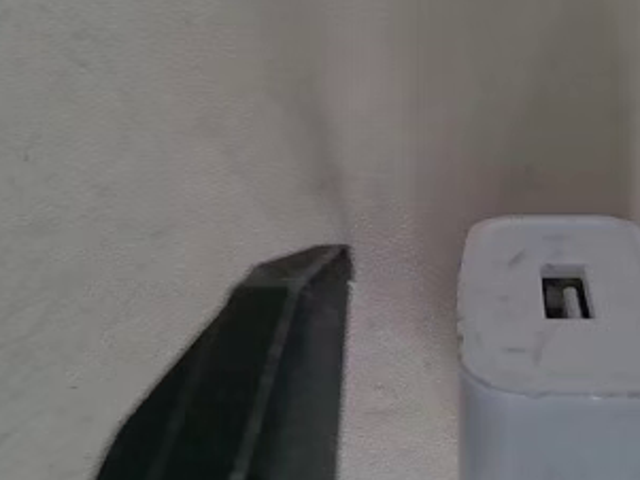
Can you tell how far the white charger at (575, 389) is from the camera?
7.8 centimetres.
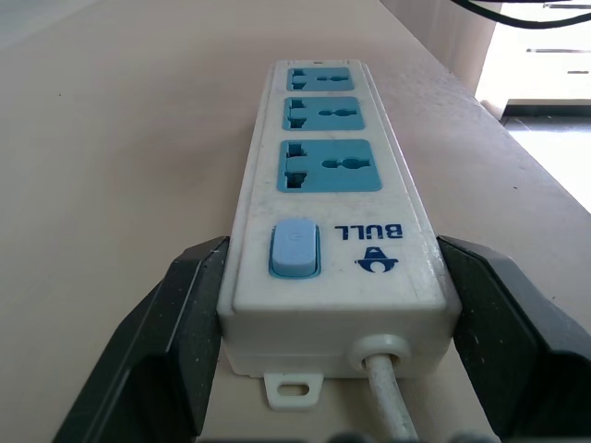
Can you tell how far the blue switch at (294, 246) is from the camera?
9.2 centimetres.
